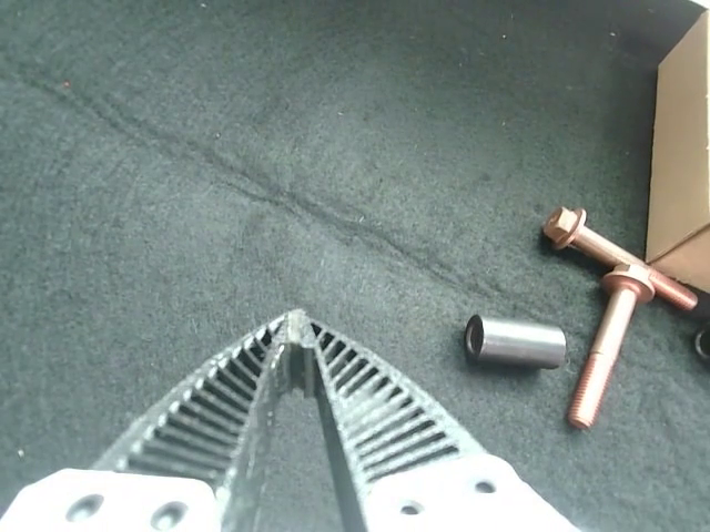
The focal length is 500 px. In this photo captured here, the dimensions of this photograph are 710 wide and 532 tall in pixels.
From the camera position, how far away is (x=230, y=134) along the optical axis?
219mm

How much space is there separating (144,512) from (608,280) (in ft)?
0.662

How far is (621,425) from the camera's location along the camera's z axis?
0.194 metres

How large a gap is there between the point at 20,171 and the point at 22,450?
104 millimetres

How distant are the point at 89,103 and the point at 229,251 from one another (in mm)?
91

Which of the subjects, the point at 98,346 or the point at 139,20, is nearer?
the point at 98,346

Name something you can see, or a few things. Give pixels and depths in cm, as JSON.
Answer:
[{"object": "crossed bolts", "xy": [605, 345], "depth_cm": 19.7}]

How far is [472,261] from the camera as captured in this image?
21.4 cm

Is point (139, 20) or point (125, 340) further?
point (139, 20)

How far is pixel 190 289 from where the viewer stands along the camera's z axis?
0.184 meters

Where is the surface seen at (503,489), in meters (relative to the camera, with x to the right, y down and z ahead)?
(0.022, 0.034, 0.076)

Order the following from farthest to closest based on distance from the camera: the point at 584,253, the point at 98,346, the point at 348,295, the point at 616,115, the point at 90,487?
the point at 616,115 > the point at 584,253 > the point at 348,295 > the point at 98,346 > the point at 90,487

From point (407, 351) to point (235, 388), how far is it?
9.9 centimetres

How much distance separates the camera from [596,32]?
0.309 metres

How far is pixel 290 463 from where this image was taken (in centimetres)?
16.4

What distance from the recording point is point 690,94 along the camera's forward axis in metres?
0.246

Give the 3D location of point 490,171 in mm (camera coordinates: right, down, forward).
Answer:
(64, -45, 239)

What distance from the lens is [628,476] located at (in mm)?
185
